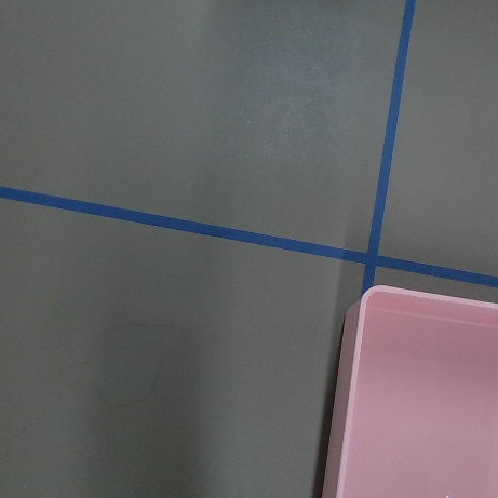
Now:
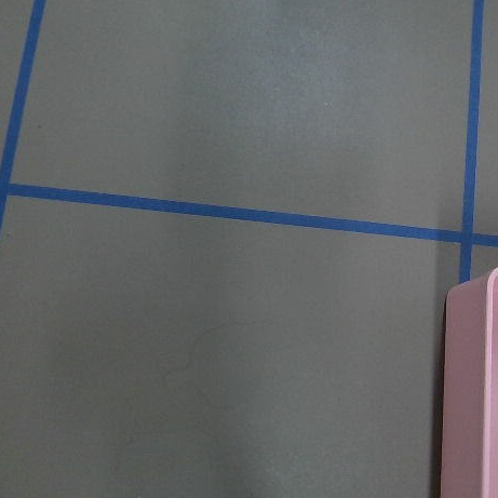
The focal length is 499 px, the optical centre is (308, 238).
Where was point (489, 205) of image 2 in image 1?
[396, 230]
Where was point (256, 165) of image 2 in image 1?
[174, 175]
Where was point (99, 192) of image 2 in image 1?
[19, 189]
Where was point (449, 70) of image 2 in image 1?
[370, 100]
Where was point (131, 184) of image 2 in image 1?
[50, 183]
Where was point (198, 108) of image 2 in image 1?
[123, 116]
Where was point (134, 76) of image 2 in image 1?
[65, 81]
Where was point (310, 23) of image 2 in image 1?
[240, 45]
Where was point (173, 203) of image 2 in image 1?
[89, 205]
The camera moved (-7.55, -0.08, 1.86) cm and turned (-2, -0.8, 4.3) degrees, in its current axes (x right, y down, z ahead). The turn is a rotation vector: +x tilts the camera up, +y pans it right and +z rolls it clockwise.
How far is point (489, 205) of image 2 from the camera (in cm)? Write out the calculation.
Same point in image 1: (396, 230)
Lens distortion: small
Corrected for the turn = (396, 230) rotated by (2, 0.8, -4.3) degrees = (402, 206)
Parallax in x = 402 - 489 = -87 px
Pixels from centre = 402 - 308 = 94 px
Depth = (focal length * move right - pixels from centre * move ahead) / parallax = (499 * (-7.55) - 94 * 1.86) / (-87) = (-3767.45 - 174.84) / (-87) = -3942.29 / (-87) = 45.3 cm
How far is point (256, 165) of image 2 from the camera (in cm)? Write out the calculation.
Same point in image 1: (174, 175)
Lens distortion: small
Corrected for the turn = (174, 175) rotated by (2, 0.8, -4.3) degrees = (176, 168)
Parallax in x = 176 - 256 = -80 px
Pixels from centre = 176 - 308 = -132 px
Depth = (focal length * move right - pixels from centre * move ahead) / parallax = (499 * (-7.55) - (-132) * 1.86) / (-80) = (-3767.45 - (-245.52)) / (-80) = -3521.93 / (-80) = 44.0 cm
